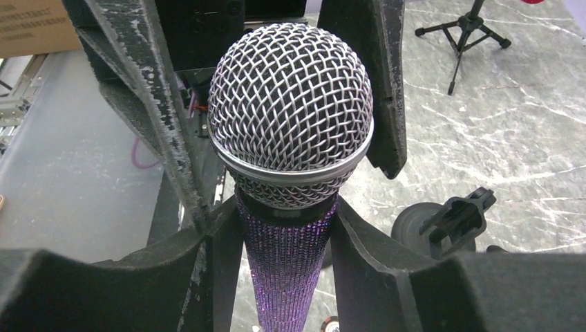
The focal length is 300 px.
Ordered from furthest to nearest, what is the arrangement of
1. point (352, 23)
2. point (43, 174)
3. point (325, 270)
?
point (43, 174), point (325, 270), point (352, 23)

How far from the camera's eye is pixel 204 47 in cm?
13.0

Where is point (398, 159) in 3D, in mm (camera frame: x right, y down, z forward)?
(35, -2, 106)

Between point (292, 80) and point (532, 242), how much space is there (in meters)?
0.500

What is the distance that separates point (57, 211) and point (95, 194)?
0.242 feet

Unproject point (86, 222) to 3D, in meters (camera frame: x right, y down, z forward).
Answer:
(-0.376, 0.102, 0.528)

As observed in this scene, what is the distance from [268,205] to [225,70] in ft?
0.141

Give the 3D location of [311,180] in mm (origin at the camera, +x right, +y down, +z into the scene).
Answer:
(3, 4, 79)

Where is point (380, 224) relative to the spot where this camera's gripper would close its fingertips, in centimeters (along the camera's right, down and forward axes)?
(13.2, 7.4, 31.3)

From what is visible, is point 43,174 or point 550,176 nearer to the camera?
point 550,176

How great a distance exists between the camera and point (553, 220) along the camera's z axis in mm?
431

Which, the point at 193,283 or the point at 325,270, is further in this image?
the point at 325,270

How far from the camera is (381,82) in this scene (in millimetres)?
102

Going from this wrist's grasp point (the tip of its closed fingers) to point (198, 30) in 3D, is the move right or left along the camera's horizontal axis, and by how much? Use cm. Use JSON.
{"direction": "left", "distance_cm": 3.5}

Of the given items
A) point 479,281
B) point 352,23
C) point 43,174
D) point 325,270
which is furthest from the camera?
point 43,174

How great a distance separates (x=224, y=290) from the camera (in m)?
0.100

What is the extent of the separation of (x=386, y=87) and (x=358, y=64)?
0.069 feet

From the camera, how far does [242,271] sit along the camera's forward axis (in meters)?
0.456

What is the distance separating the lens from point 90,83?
0.713 m

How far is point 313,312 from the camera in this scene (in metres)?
0.415

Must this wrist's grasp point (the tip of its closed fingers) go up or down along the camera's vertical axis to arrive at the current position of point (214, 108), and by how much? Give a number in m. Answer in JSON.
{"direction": "up", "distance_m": 0.034}

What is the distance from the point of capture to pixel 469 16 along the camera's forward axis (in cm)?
52.4

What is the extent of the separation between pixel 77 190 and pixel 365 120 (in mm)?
655

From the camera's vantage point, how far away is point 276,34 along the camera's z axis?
0.078 m

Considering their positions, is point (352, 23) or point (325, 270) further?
point (325, 270)

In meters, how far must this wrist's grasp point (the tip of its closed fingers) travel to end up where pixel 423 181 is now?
0.398
